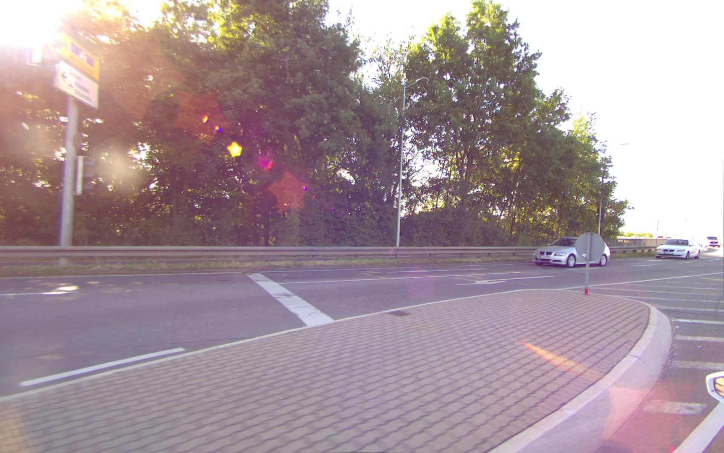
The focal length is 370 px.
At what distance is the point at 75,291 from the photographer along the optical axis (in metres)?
7.58

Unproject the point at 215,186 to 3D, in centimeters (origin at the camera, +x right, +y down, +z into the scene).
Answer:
(-650, -177, 1617)

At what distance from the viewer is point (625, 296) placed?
7.76m

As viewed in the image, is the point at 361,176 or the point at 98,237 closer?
the point at 98,237

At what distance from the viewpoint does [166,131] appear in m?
15.5

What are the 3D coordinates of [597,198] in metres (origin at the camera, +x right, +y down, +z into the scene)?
(18.26, -2.32, 29.08)

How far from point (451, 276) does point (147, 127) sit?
16.5 metres

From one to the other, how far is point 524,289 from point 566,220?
27.5m

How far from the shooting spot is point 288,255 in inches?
563

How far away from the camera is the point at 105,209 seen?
1718cm

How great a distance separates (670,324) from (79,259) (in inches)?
592

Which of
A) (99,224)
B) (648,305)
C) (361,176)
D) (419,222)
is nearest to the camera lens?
(648,305)

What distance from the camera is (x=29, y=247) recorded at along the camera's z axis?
11.2m

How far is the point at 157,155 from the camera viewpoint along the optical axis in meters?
16.0

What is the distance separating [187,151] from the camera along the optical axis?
49.0ft

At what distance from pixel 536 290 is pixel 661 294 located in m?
3.65

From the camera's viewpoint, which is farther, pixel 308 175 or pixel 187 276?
pixel 308 175

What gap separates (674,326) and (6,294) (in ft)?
39.4

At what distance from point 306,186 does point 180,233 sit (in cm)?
577

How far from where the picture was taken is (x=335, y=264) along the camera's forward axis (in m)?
14.6

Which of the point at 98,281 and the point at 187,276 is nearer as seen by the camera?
the point at 98,281

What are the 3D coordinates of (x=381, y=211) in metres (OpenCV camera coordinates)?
(0.94, -0.95, 20.53)

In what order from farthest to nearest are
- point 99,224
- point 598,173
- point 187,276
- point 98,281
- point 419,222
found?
point 598,173
point 419,222
point 99,224
point 187,276
point 98,281
